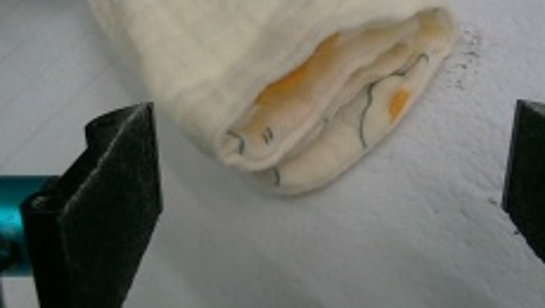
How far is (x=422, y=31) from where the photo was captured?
12.7 cm

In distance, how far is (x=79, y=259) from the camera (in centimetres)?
6.8

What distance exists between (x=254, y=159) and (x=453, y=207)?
0.166ft

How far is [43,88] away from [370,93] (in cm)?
11.0

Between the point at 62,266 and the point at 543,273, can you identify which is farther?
the point at 543,273

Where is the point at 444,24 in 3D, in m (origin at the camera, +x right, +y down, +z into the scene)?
(0.045, -0.034, 0.133)

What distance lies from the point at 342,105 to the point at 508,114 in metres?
0.045

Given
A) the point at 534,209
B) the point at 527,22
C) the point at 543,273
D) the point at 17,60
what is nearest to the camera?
the point at 534,209

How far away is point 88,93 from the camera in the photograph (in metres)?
0.165

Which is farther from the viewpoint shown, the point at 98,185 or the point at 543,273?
the point at 543,273

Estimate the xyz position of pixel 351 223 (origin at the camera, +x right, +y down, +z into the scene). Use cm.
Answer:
(1.9, 1.7, 12.6)

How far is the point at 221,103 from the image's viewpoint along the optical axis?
0.104 meters

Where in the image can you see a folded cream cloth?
[276,34]

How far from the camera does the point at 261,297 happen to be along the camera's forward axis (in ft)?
0.404

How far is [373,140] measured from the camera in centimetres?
12.9

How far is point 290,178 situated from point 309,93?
28mm

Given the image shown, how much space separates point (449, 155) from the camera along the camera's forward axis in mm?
127

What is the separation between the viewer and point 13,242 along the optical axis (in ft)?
0.235
